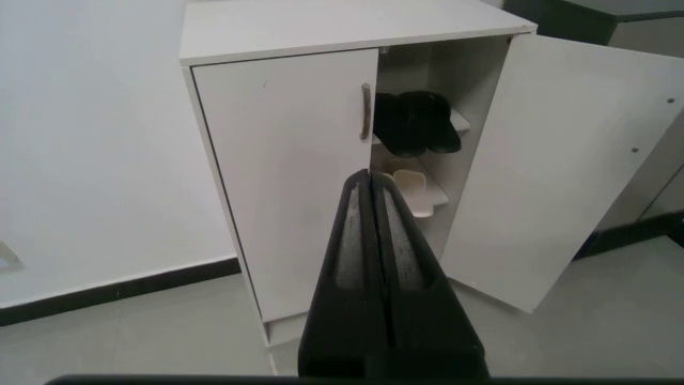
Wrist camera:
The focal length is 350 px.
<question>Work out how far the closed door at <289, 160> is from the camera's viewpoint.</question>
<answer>54 centimetres</answer>
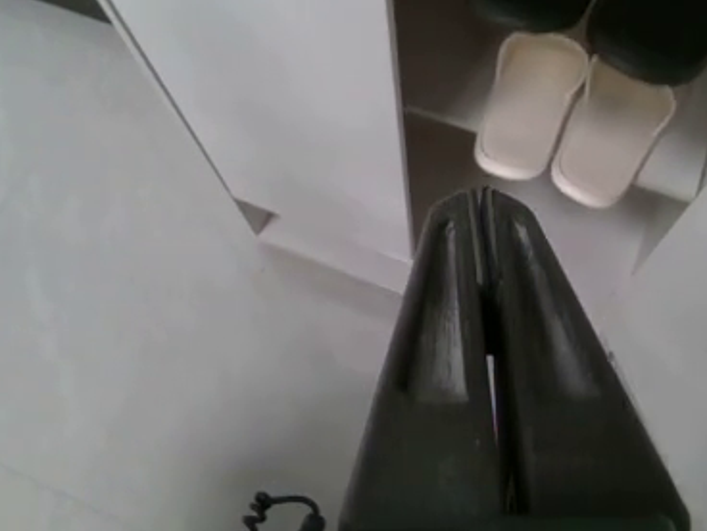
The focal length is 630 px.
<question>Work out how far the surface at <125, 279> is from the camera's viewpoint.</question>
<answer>103 centimetres</answer>
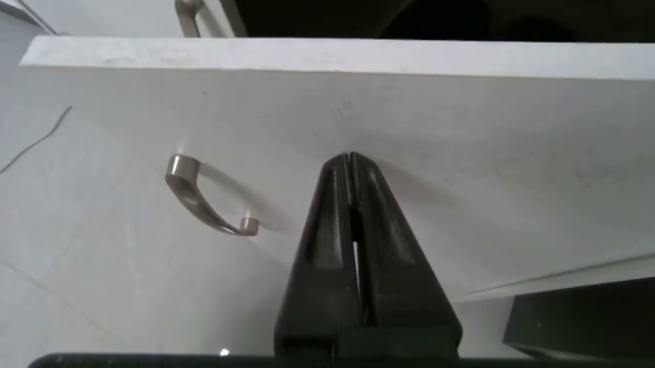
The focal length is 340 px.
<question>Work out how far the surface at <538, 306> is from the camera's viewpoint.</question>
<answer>74 centimetres</answer>
